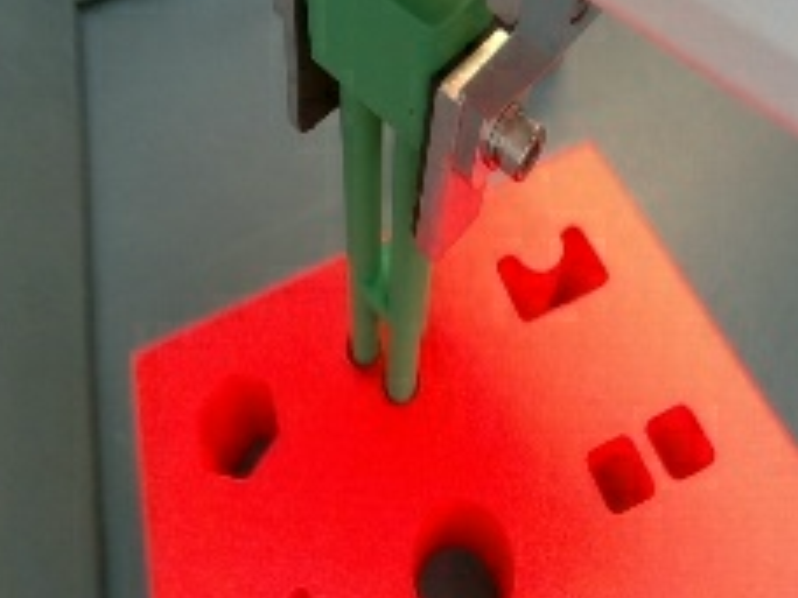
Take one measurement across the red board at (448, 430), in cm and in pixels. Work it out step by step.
Actual span: about 24.4 cm
Endpoints: (141, 430), (782, 430)
Span in pixels = 782 - 141 = 641 px
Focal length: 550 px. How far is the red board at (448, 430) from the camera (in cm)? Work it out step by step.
Depth = focal length * actual span / span in pixels = 550 * 24.4 / 641 = 20.9 cm
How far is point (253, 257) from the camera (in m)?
0.325
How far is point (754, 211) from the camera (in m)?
0.295
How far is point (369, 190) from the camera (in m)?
0.158
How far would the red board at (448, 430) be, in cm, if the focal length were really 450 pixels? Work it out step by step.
Depth = focal length * actual span / span in pixels = 450 * 24.4 / 641 = 17.1 cm
